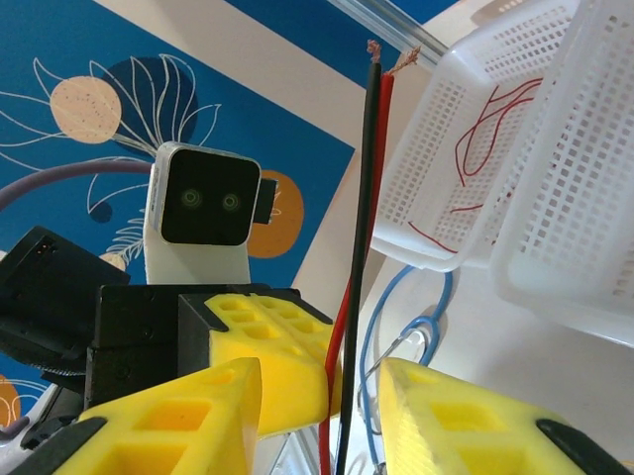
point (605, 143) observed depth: 37.0 cm.
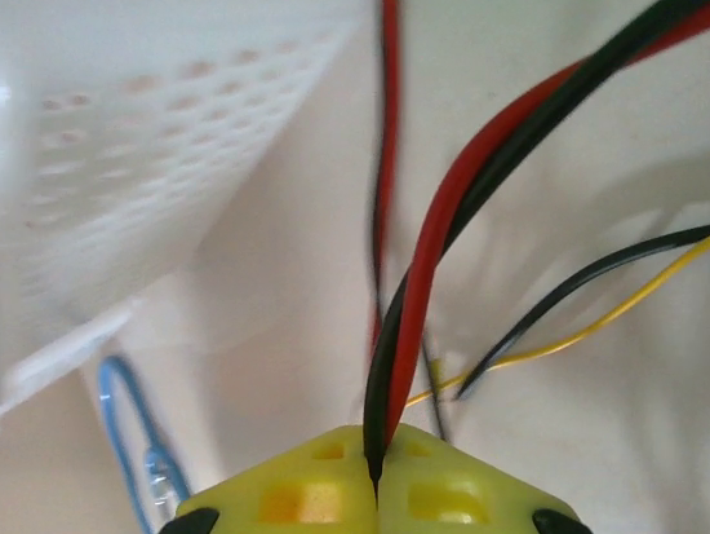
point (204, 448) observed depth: 34.9 cm.
